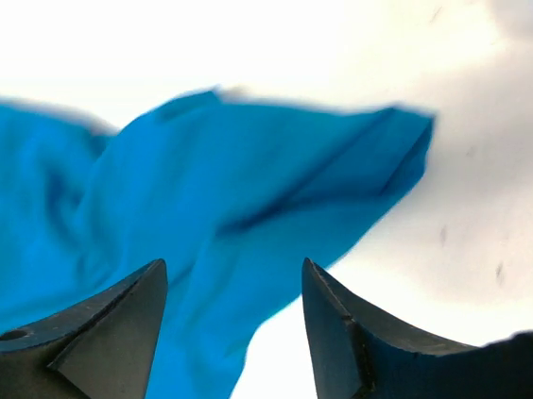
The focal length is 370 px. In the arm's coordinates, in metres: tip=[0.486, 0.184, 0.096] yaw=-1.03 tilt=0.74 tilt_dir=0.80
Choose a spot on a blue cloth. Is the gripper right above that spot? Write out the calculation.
Blue cloth: pixel (232, 191)
Going straight down, the gripper lands at: (266, 236)
Error right in the picture ≈ -0.019 m
Error up in the picture ≈ 0.027 m
Picture right, in the arm's axes = (cos(yaw), sin(yaw)) = (cos(-1.03), sin(-1.03)) = (0.515, -0.857)
Picture up, in the arm's axes = (-sin(yaw), cos(yaw)) = (0.857, 0.515)
Move = error right × picture right + error up × picture up = -0.019 × (0.515, -0.857) + 0.027 × (0.857, 0.515) = (0.013, 0.030) m
Target = tip + move = (0.486, 0.184) + (0.013, 0.030) = (0.499, 0.214) m
Distance to move = √(0.013² + 0.030²) = 0.033 m
Lined up (within 0.02 m)? 0.033 ≥ 0.02, so no
